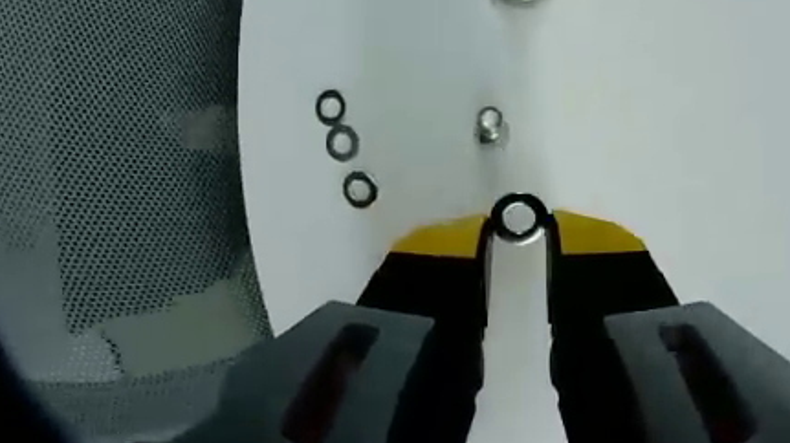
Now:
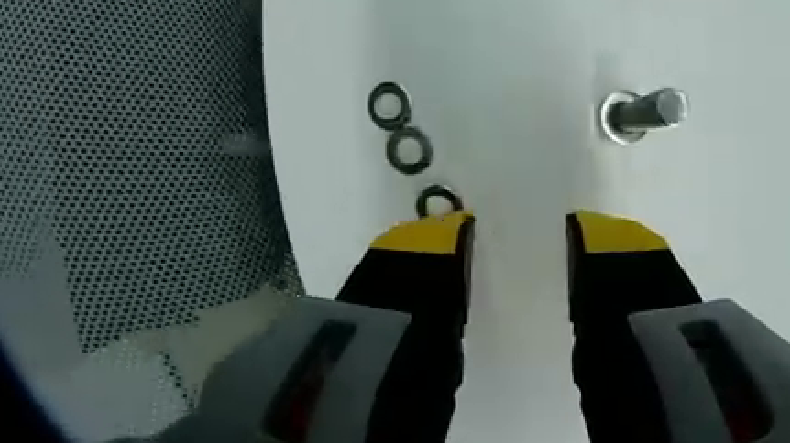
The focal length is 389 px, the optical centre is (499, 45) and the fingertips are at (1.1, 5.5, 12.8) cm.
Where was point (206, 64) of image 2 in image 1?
[186, 46]
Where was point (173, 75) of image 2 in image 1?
[157, 56]
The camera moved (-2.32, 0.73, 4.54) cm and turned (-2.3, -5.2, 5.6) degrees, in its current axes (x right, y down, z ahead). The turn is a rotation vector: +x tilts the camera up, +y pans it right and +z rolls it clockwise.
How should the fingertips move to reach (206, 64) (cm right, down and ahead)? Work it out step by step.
Match in image 1: (186, 46)
Lens distortion: too large to triangulate
Depth ≈ 16.5 cm
Right of the camera ≈ -15.7 cm
Down from the camera ≈ 1.0 cm
Offset = (right, down, depth) − fingertips = (-15.7, 1.0, 16.5) − (1.1, 5.5, 12.8) = (-16.8, -4.5, 3.7) cm
Between the fingers? no
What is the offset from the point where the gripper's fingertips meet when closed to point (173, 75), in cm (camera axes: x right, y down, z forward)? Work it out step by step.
Match in image 1: (157, 56)
Lens distortion: too large to triangulate
Depth ≈ 14.7 cm
Right of the camera ≈ -16.7 cm
Down from the camera ≈ 1.6 cm
Offset = (right, down, depth) − fingertips = (-16.7, 1.6, 14.7) − (1.1, 5.5, 12.8) = (-17.8, -3.9, 1.9) cm
Between the fingers? no
